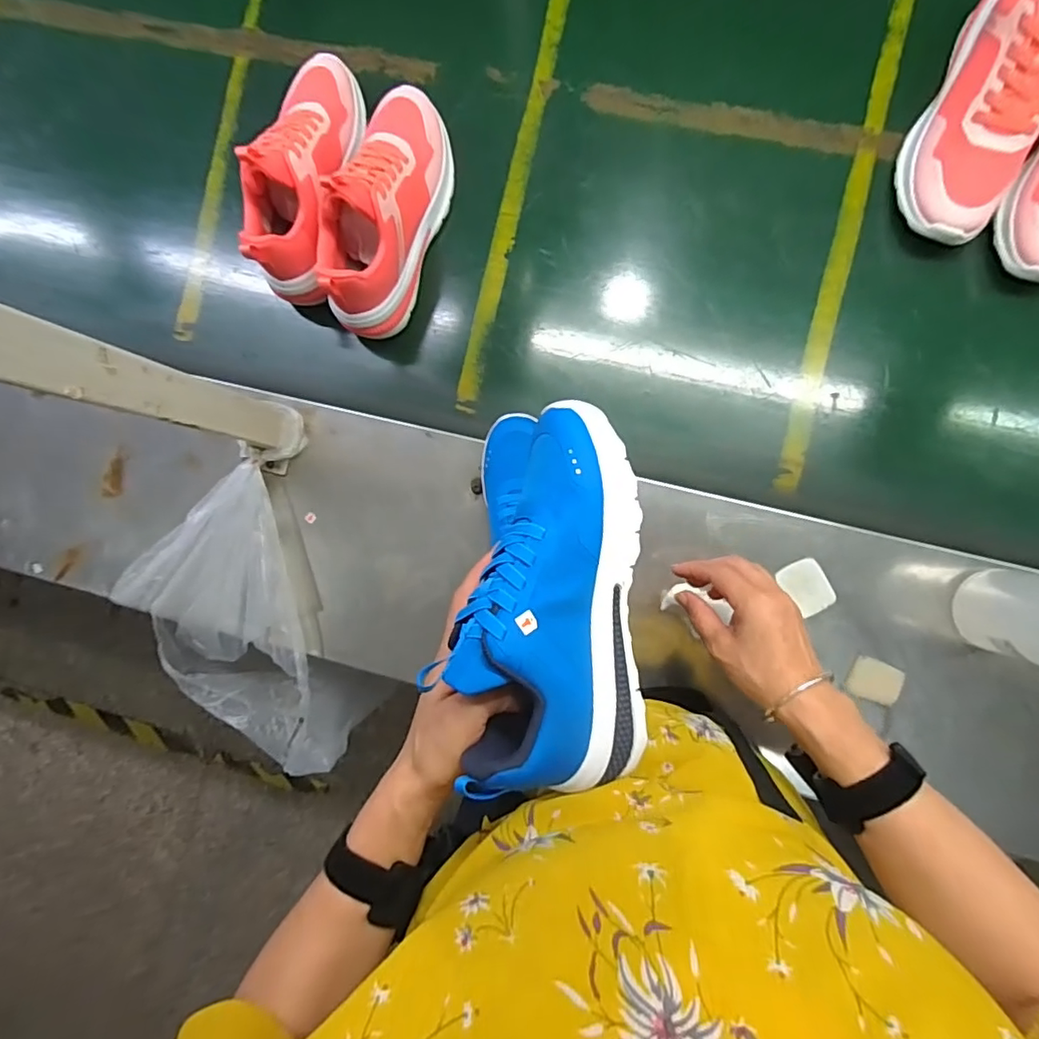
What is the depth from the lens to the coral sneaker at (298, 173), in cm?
57.4
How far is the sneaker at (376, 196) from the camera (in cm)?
56.3
